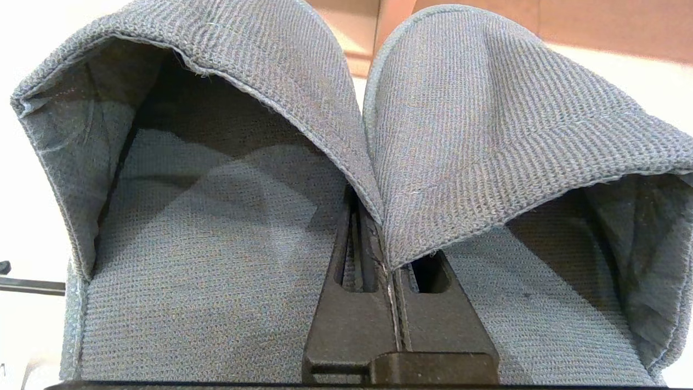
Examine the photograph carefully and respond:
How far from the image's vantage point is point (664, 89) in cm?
71.3

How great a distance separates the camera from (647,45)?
0.729 meters

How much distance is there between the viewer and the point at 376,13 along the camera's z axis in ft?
2.033

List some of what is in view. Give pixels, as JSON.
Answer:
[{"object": "slippers", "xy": [347, 162]}]

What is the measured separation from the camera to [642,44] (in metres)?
0.728

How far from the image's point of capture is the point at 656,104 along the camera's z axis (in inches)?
27.78

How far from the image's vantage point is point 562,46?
0.714 meters
